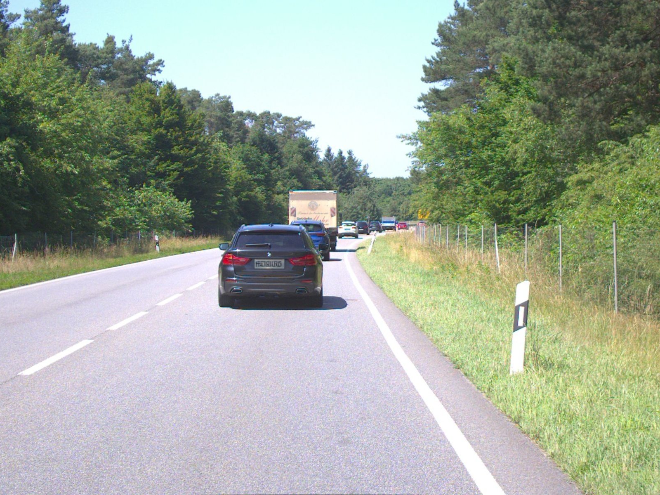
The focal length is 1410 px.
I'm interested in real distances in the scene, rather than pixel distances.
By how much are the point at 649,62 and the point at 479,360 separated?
91.0ft

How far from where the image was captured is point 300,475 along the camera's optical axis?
28.2ft

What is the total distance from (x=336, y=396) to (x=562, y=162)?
38.9 metres

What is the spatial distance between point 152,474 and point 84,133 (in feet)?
184

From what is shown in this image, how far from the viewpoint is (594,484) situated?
319 inches

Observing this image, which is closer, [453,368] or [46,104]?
[453,368]

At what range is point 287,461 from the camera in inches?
357

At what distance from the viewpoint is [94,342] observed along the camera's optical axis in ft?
57.8

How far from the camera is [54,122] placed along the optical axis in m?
63.6

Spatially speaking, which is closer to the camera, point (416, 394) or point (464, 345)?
point (416, 394)

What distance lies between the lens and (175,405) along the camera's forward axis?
1169 centimetres

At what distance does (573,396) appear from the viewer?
11.4 metres

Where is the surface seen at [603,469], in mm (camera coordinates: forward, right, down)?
(8307, 1600, 1292)

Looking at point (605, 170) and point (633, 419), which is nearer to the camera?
point (633, 419)

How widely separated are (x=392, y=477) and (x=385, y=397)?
3937 millimetres

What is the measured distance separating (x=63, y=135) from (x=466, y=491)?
58787 millimetres

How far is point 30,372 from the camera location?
14.1 meters

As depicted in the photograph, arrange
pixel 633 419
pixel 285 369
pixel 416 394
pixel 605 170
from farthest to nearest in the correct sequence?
1. pixel 605 170
2. pixel 285 369
3. pixel 416 394
4. pixel 633 419

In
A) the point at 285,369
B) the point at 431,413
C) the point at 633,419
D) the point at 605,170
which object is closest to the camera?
the point at 633,419

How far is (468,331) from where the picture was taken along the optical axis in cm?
1797

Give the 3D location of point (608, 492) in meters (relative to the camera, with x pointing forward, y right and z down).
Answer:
(7.83, 1.54, 1.34)

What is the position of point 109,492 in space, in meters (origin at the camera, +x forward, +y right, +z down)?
(7.99, -1.25, 1.38)

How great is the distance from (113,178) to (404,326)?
2178 inches
